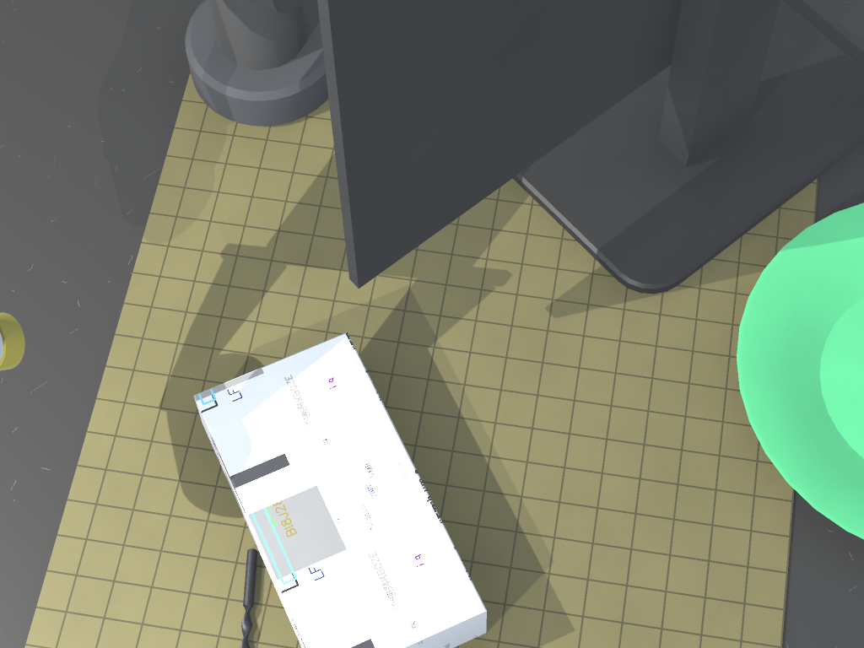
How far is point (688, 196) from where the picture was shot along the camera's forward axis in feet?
3.51

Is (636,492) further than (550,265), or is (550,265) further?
(550,265)

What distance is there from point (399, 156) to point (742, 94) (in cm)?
27.3

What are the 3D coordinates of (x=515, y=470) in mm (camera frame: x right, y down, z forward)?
(47, 83, 997)

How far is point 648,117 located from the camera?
1.10m

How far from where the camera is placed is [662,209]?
3.497 feet

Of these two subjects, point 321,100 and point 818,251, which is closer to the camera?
point 818,251

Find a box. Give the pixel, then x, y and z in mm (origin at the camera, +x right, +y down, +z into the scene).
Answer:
(339, 505), at (-50, 98, 948)

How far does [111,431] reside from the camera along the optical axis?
1012 millimetres

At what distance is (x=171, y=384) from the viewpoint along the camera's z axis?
3.367 feet

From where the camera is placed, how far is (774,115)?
1.10 meters

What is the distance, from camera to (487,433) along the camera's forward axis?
1.01m

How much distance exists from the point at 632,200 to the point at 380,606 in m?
0.30

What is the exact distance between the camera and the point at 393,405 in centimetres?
101.7

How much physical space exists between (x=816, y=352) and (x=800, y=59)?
0.21m

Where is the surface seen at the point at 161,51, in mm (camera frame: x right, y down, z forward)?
(-175, -177, 1143)

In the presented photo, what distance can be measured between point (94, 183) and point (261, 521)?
0.891 feet

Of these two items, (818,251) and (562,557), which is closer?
(562,557)
